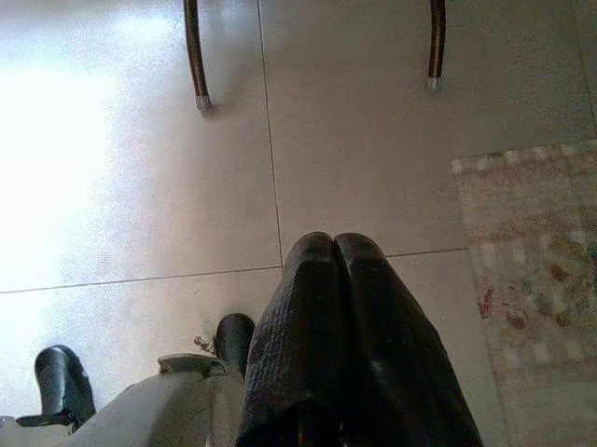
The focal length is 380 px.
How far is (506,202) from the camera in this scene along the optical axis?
69.8 cm

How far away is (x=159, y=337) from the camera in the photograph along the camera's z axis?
2.140 feet

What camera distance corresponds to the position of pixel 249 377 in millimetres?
61

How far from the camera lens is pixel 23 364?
0.650 meters

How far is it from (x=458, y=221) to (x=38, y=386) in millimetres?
787

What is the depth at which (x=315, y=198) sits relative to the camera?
0.688 meters

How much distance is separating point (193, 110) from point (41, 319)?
1.513 ft

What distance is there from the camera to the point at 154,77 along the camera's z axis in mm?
715

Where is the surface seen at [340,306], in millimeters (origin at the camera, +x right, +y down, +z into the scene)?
(7, 16, 67)

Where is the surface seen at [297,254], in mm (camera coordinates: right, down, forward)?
(0, 8, 86)

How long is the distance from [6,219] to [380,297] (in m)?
0.825

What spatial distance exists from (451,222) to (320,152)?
273 millimetres

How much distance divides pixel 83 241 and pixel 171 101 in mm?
304

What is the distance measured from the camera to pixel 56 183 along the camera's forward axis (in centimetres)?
69.2

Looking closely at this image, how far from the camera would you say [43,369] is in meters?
0.636

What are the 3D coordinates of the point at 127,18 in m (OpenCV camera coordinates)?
(-0.331, -0.389, 0.730)

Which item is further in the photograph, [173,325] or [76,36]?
[76,36]

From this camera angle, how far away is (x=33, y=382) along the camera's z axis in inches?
25.42

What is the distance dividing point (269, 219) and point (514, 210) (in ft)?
1.490

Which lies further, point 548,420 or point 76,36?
point 76,36
